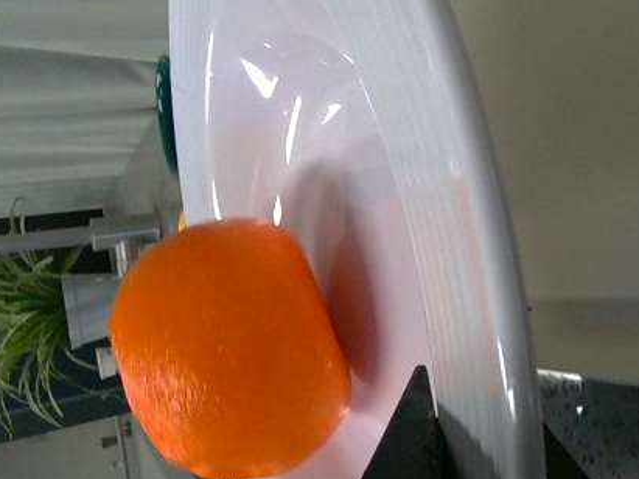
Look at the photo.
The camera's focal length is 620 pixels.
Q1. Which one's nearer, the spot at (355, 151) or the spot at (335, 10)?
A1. spot at (335, 10)

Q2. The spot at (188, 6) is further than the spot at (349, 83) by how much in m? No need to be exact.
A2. 0.04

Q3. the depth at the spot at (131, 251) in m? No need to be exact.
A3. 0.91

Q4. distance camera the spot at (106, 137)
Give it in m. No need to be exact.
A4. 0.98

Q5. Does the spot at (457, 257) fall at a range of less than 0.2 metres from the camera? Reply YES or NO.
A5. YES

